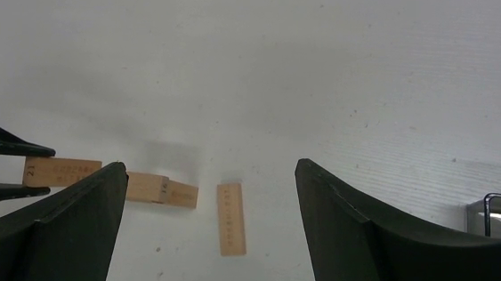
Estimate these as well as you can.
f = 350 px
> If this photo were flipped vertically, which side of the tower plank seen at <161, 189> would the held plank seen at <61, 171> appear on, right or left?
left
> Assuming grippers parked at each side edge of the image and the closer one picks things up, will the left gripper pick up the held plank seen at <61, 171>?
yes
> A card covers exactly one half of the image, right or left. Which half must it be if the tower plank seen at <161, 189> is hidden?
left
